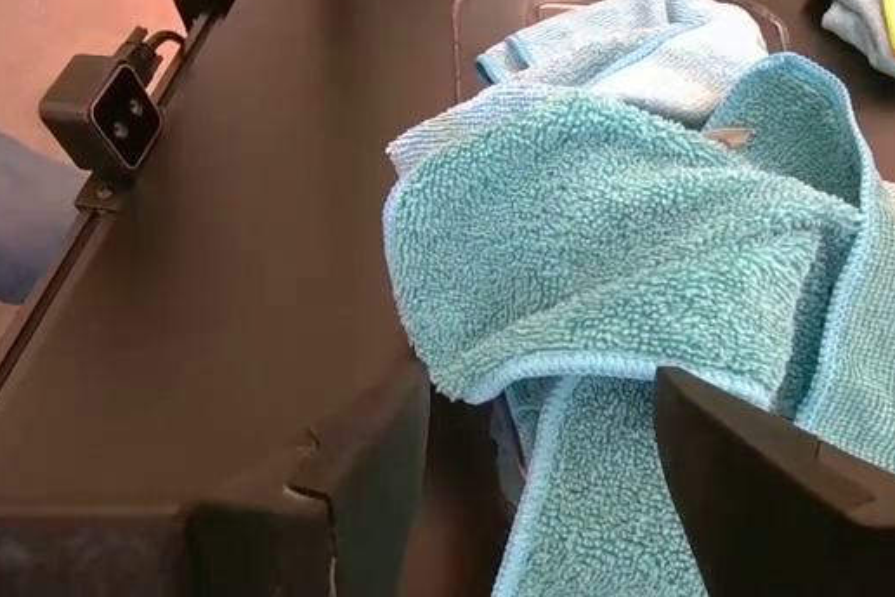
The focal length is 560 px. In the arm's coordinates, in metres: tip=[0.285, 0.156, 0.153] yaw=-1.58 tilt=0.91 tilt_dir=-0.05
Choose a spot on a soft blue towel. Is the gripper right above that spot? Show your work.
Soft blue towel: at (613, 249)
Where the gripper would land: (516, 465)
Offset right in the picture ≈ 0.026 m
Offset up in the picture ≈ 0.053 m
Picture right, in the arm's axes = (cos(yaw), sin(yaw)) = (cos(-1.58), sin(-1.58)) = (-0.009, -1.000)
Picture up, in the arm's axes = (-sin(yaw), cos(yaw)) = (1.000, -0.009)
Move = offset right · picture right + offset up · picture up = 0.026 · (-0.009, -1.000) + 0.053 · (1.000, -0.009) = (0.053, -0.026) m
New position = tip + move = (0.285, 0.156) + (0.053, -0.026) = (0.338, 0.130) m
Length of the move = √(0.053² + (-0.026)²) = 0.059 m
Lined up (within 0.02 m)? 0.059 ≥ 0.02, so no
